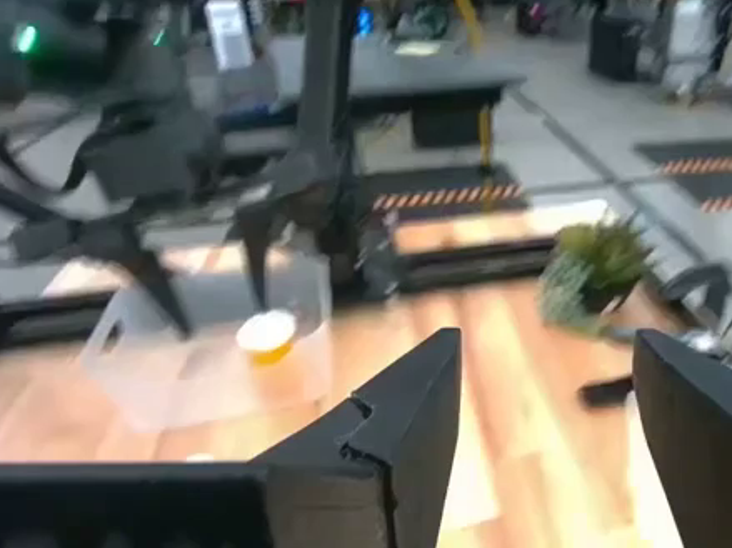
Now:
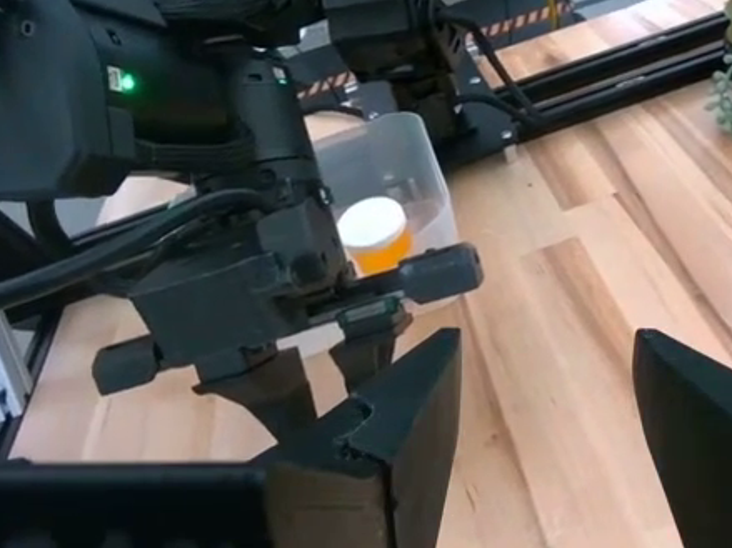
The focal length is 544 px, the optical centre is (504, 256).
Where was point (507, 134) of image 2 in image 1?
[389, 289]
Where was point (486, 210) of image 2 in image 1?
[361, 339]
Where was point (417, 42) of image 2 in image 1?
[330, 212]
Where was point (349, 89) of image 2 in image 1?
[286, 233]
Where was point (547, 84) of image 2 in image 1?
[436, 258]
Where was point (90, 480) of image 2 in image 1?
on the gripper
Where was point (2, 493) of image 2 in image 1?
on the gripper
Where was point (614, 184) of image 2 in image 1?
hidden
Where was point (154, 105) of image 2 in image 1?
moved
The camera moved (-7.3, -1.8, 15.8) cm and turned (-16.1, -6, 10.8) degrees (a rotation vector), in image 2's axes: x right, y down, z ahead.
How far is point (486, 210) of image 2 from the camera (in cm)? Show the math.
In image 1: (361, 339)
Lens distortion: small
Without the rotation = (361, 339) rotated by (16.1, 6, -10.8) degrees = (425, 205)
Parallax in x = 425 - 486 = -61 px
Pixels from centre = 425 - 504 = -79 px
Depth = (focal length * move right - pixels from centre * move ahead) / parallax = (544 * (-7.3) - (-79) * 15.8) / (-61) = (-3971.2 - (-1248.2)) / (-61) = -2723 / (-61) = 44.6 cm
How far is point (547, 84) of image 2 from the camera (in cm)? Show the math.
In image 1: (436, 258)
Lens distortion: small
Without the rotation = (436, 258) rotated by (16.1, 6, -10.8) degrees = (479, 110)
Parallax in x = 479 - 547 = -68 px
Pixels from centre = 479 - 504 = -25 px
Depth = (focal length * move right - pixels from centre * move ahead) / parallax = (544 * (-7.3) - (-25) * 15.8) / (-68) = (-3971.2 - (-395)) / (-68) = -3576.2 / (-68) = 52.6 cm
